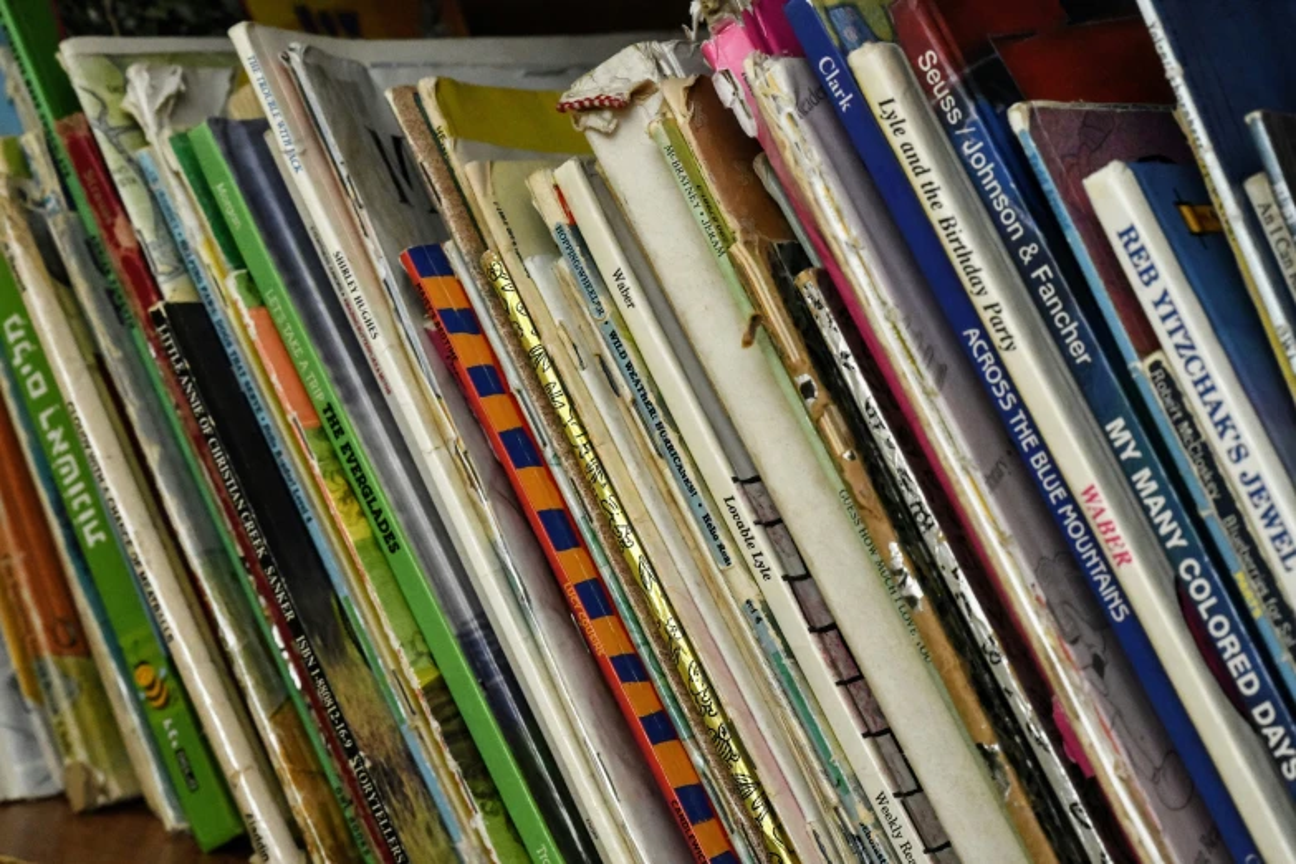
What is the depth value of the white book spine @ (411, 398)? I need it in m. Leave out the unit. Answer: 0.576
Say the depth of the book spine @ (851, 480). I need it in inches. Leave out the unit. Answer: 19.8
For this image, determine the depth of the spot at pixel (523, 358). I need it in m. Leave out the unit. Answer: 0.565
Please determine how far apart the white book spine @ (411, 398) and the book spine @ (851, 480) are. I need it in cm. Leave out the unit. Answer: 15.0
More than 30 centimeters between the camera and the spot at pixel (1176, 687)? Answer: yes
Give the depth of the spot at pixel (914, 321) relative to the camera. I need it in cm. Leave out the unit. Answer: 48.2
